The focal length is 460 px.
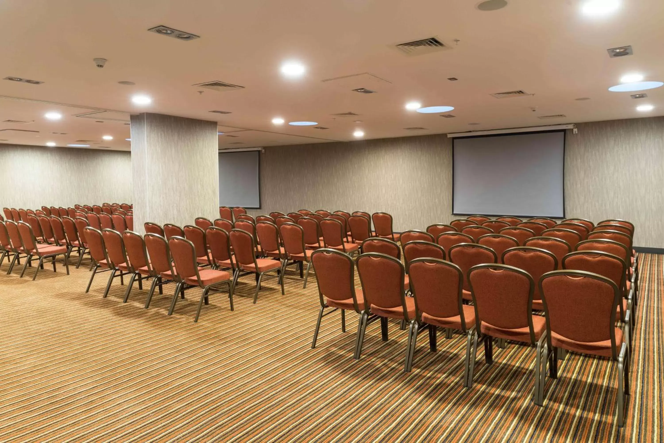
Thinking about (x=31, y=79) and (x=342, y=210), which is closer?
(x=31, y=79)

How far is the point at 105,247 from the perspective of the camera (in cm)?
682

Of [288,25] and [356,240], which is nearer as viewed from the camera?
[288,25]

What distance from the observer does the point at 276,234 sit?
24.1 ft

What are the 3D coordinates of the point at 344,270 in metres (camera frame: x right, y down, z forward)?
(0.12, 0.47, 4.35)

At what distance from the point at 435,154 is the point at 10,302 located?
12.0m

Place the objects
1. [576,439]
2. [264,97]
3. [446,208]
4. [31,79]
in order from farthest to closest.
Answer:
[446,208]
[264,97]
[31,79]
[576,439]

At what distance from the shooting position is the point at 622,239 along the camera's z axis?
6.01 meters

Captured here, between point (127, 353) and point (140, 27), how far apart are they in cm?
317

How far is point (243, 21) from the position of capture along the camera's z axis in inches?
163

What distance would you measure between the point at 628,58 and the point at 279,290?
18.5 ft

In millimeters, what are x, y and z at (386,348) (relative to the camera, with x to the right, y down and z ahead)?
(557, 1292, 4637)

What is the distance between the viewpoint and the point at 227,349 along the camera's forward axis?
15.3 ft

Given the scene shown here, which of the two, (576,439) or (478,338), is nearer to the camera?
(576,439)

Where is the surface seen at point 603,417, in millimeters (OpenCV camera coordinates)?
(1916, 1386, 3223)

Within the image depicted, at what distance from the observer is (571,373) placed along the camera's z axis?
3986mm

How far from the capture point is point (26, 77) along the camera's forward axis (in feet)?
20.8

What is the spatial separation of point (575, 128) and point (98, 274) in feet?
39.3

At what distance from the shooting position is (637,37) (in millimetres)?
4734

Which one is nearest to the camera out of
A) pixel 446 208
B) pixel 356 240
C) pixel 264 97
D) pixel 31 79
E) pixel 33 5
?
pixel 33 5

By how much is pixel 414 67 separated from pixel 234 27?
2543mm

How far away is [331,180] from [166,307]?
1175 centimetres

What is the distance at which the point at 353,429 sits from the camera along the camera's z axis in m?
3.14
